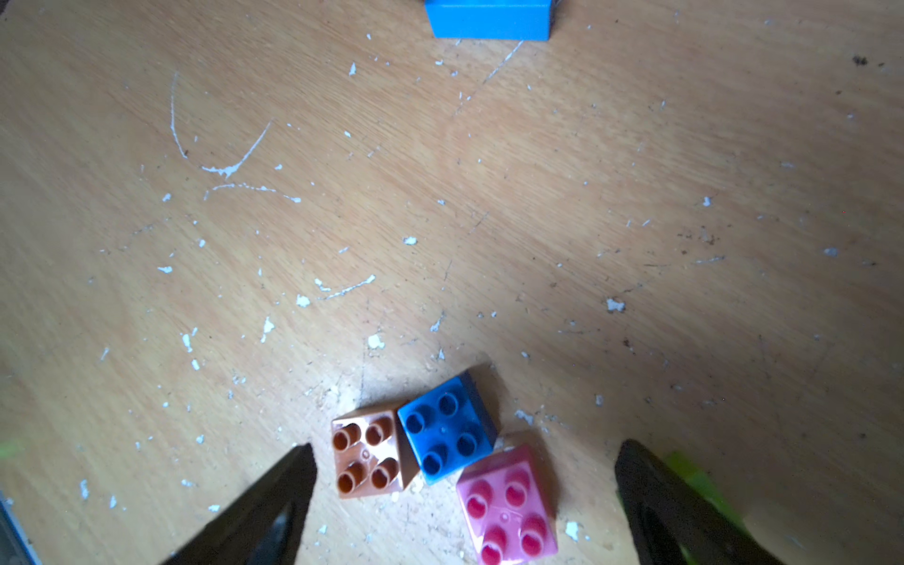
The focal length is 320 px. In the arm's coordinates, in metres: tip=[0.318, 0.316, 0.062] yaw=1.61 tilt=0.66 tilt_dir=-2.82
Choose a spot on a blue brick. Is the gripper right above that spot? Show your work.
Blue brick: at (450, 430)
Where the gripper would land: (477, 427)
Offset right in the picture ≈ -0.011 m
Offset up in the picture ≈ -0.002 m
Picture right, in the arm's axes = (cos(yaw), sin(yaw)) = (cos(1.61), sin(1.61)) = (-0.039, 0.999)
Picture up, in the arm's axes = (-sin(yaw), cos(yaw)) = (-0.999, -0.039)
Move = offset right * picture right + offset up * picture up = -0.011 * (-0.039, 0.999) + (-0.002) * (-0.999, -0.039) = (0.002, -0.011) m
Target = tip + move = (0.318, 0.316) + (0.002, -0.011) = (0.320, 0.305) m
Length of the move = sqrt(0.002^2 + (-0.011)^2) = 0.011 m
Lined up (within 0.02 m)? 0.011 < 0.02, so yes
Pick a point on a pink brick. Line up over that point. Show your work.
Pink brick: at (500, 495)
Where the gripper would land: (477, 427)
Offset right in the picture ≈ 0.009 m
Offset up in the picture ≈ -0.023 m
Picture right, in the arm's axes = (cos(yaw), sin(yaw)) = (cos(1.61), sin(1.61)) = (-0.039, 0.999)
Picture up, in the arm's axes = (-sin(yaw), cos(yaw)) = (-0.999, -0.039)
Move = offset right * picture right + offset up * picture up = 0.009 * (-0.039, 0.999) + (-0.023) * (-0.999, -0.039) = (0.023, 0.010) m
Target = tip + move = (0.318, 0.316) + (0.023, 0.010) = (0.341, 0.326) m
Length of the move = sqrt(0.023^2 + 0.010^2) = 0.025 m
Lined up already (within 0.02 m)? 0.025 >= 0.02, so no
